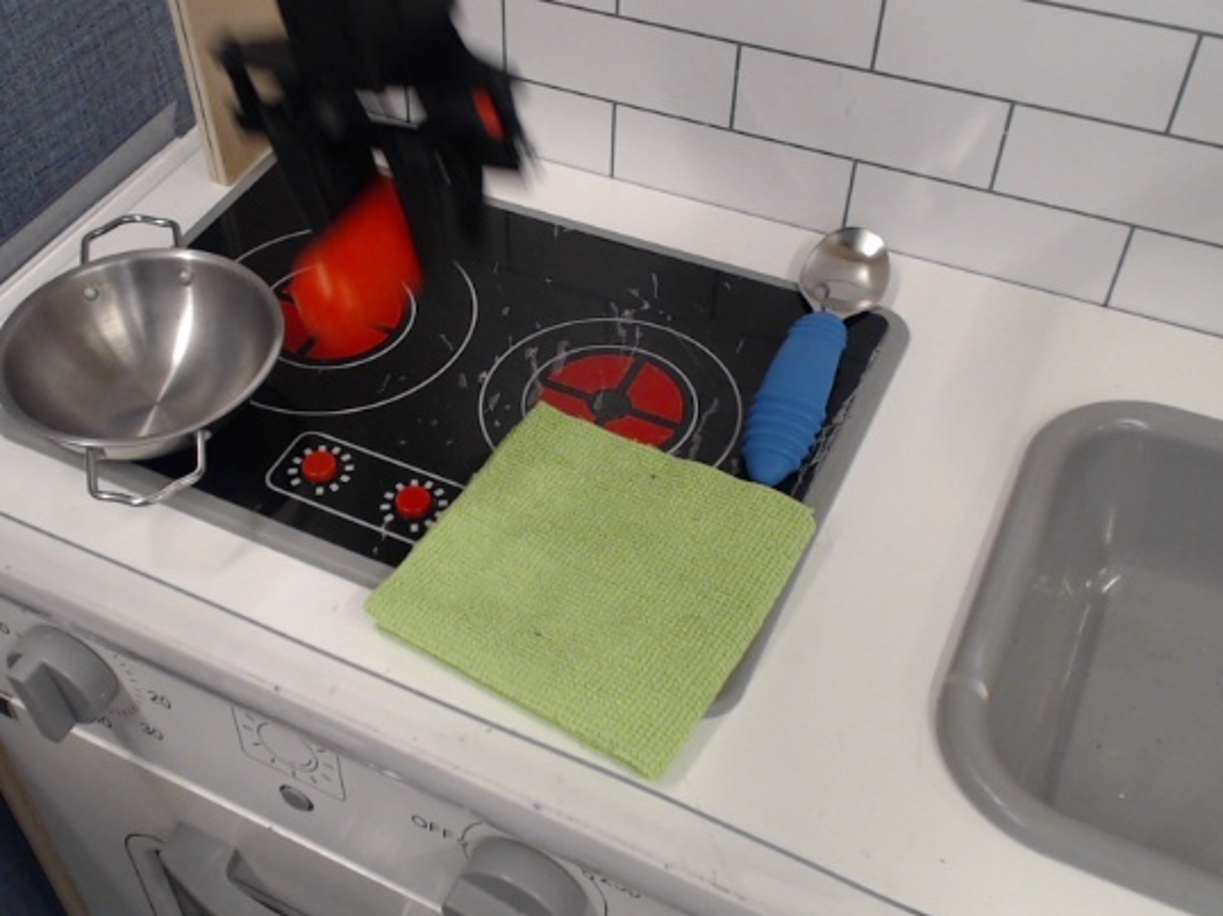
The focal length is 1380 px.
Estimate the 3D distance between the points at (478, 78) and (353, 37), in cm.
3.5
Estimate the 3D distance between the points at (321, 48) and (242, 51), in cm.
3.8
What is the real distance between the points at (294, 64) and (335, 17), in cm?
3.0
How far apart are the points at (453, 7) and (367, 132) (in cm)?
4.4
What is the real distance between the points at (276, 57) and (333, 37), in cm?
3.2
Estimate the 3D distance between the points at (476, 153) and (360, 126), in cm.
3.9
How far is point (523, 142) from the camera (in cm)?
38.5
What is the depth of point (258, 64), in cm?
39.9
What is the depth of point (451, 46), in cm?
38.7
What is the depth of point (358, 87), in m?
0.382
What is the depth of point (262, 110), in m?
0.418
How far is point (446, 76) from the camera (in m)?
0.376
